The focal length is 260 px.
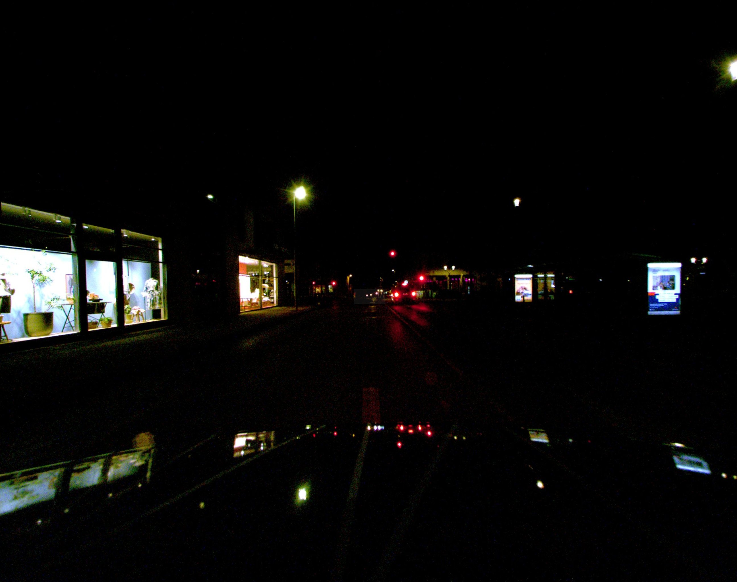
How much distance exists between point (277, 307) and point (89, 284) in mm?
13188

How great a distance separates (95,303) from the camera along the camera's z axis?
806 cm

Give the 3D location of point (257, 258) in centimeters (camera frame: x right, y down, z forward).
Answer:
(-778, -245, 1790)

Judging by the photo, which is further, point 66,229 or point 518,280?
point 518,280

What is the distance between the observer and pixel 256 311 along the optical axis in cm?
1762

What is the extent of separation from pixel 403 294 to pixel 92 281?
19.5 metres

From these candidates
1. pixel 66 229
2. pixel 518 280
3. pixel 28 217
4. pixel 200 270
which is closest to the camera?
pixel 28 217

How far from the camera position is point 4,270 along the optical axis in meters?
6.45

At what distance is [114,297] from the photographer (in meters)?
8.26

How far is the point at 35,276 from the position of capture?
6649 mm

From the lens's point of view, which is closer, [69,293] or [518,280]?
[69,293]

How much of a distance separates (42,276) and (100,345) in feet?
7.54

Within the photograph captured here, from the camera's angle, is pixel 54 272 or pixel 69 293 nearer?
pixel 54 272

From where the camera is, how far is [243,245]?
53.0ft

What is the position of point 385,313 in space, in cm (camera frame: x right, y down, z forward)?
(106, 129, 1727)

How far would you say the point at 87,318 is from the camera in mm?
7693

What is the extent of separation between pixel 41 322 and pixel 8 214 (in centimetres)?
286

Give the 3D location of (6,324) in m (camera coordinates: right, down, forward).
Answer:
(-9.07, 0.77, 6.47)

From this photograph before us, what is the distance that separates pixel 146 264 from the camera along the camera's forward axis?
9.42 metres

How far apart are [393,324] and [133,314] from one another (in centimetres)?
978

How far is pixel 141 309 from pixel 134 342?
9.78 ft

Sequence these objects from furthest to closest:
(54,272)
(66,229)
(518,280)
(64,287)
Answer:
(518,280), (66,229), (64,287), (54,272)

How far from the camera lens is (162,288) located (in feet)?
33.3
